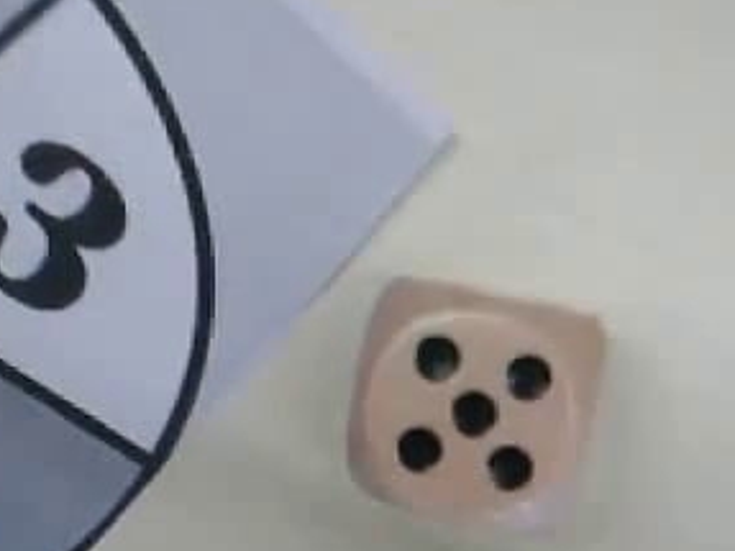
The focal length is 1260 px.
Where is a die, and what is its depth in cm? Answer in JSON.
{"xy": [475, 398], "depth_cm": 15.5}
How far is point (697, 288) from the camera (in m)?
0.177
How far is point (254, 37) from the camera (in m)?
0.174
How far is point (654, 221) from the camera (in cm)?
17.6
